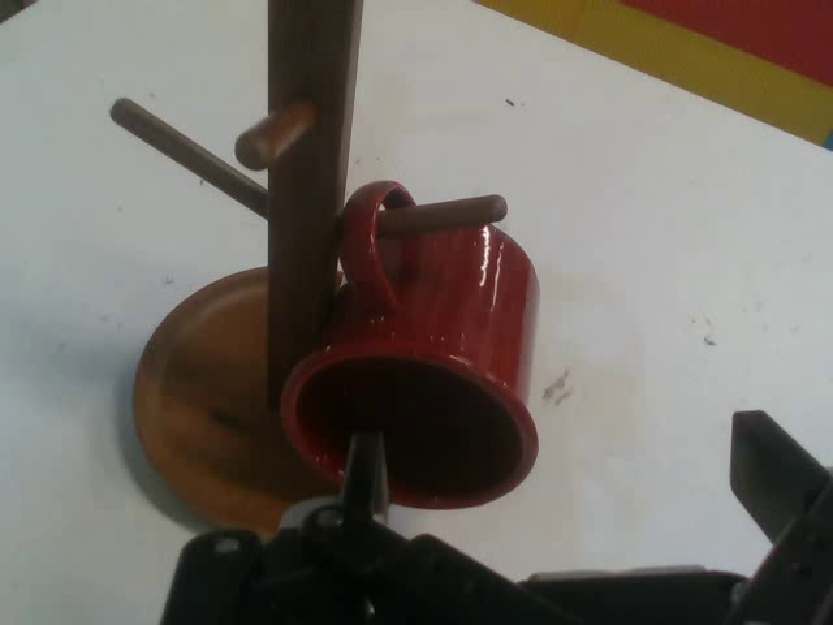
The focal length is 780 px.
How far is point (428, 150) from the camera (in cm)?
53.2
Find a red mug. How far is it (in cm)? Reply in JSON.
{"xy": [440, 393], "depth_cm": 35.8}
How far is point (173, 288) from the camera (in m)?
0.44
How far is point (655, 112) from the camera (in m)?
0.59
